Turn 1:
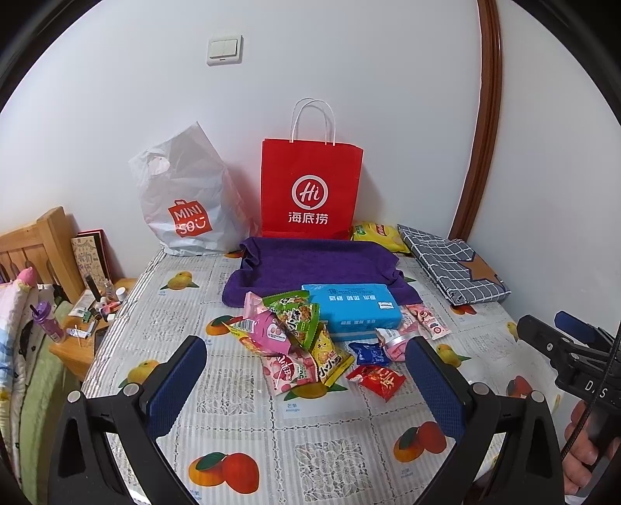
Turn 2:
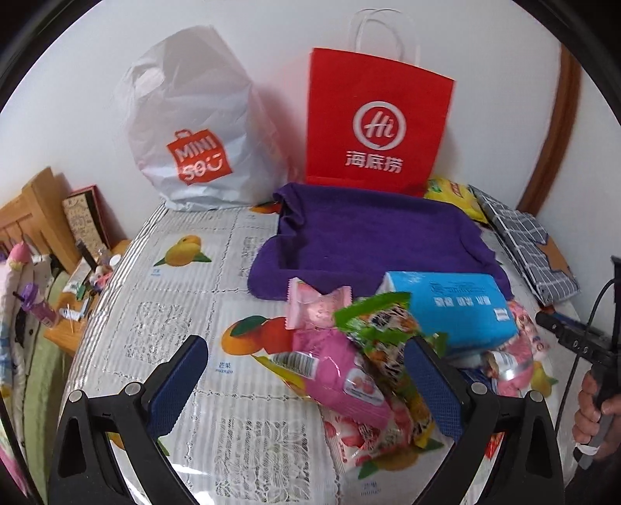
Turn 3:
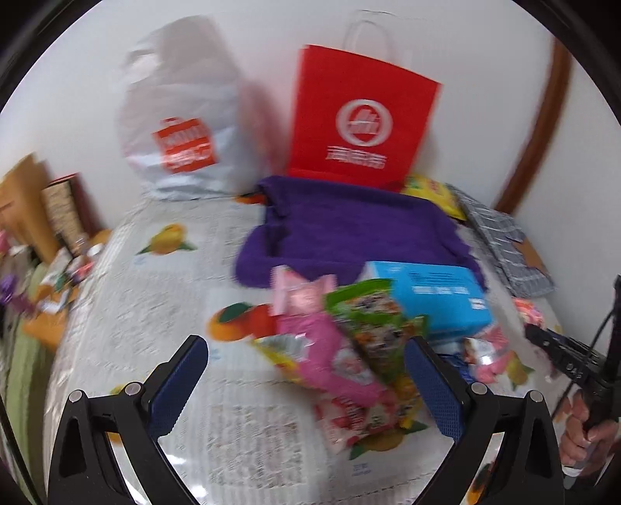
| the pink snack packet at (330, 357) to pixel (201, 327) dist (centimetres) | 14.1 |
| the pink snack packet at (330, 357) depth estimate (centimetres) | 15.9 |
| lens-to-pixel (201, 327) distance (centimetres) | 22.5 |
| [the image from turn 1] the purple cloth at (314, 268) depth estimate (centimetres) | 54.5 |
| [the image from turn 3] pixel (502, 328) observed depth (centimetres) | 27.7 |
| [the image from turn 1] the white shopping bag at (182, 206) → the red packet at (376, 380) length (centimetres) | 50.5 |
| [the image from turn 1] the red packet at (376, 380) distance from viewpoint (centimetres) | 28.5 |
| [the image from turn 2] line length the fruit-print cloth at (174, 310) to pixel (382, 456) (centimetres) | 25.9 |
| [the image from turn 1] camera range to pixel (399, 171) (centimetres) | 63.5 |
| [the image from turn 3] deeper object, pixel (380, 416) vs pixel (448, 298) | pixel (448, 298) |
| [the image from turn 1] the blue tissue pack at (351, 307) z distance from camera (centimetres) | 36.1 |
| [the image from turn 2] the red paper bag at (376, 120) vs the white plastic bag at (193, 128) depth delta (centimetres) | 4.5 |
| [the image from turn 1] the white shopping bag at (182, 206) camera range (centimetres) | 47.0 |
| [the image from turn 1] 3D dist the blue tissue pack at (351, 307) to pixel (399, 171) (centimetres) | 49.3 |
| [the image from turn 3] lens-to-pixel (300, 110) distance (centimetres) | 31.0 |
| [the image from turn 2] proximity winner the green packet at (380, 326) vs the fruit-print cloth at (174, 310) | green packet |
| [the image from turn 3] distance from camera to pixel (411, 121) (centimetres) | 31.7 |
